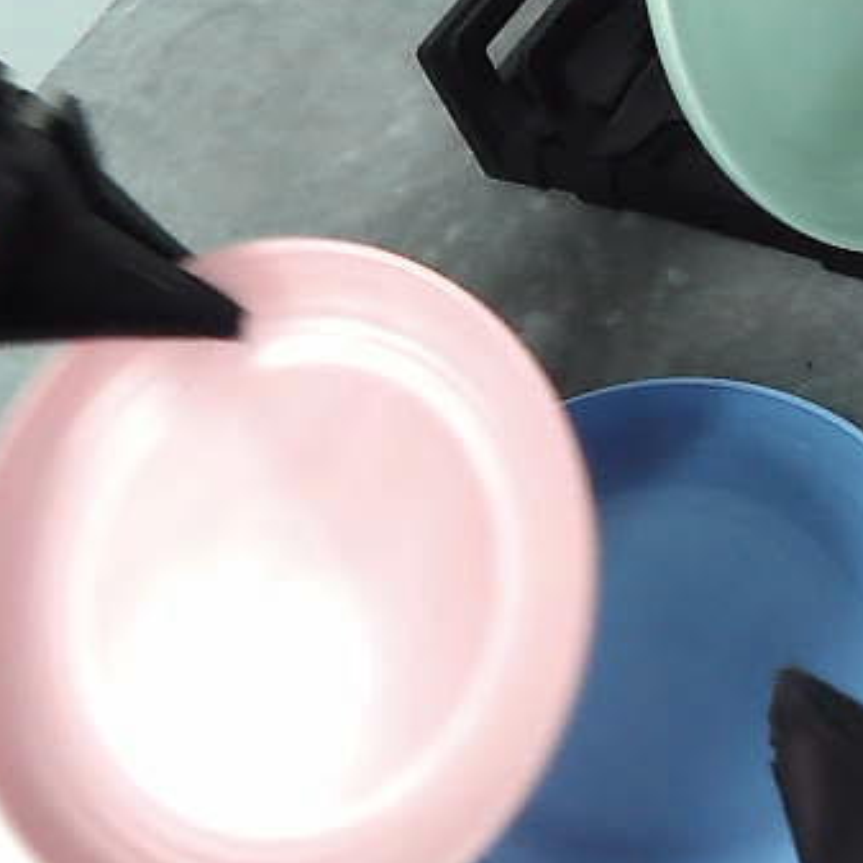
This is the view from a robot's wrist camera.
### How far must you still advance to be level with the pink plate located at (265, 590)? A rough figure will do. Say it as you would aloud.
one hundred ninety-three millimetres

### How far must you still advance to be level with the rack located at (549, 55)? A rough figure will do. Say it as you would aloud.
four hundred eight millimetres

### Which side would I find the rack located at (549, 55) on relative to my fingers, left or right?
right

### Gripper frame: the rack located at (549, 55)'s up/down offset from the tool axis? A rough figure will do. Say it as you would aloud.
forty-five millimetres up

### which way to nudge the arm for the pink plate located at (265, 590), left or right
left

